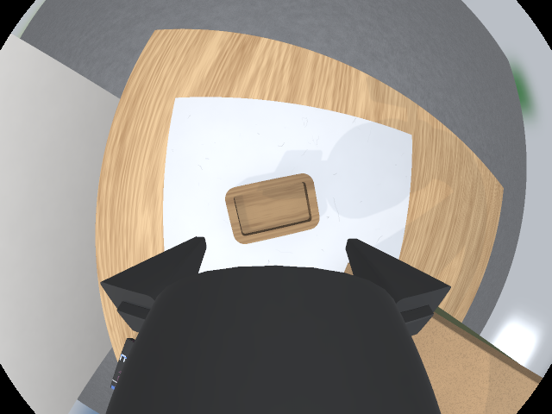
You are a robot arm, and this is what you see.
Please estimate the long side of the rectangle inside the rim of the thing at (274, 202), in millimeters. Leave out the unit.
61
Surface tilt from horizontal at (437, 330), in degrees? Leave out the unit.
78
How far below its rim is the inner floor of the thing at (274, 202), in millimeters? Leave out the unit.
8
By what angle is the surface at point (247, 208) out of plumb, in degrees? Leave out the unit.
90
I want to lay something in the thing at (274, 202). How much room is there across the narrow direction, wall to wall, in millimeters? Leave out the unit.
34
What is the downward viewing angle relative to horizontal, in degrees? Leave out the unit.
80
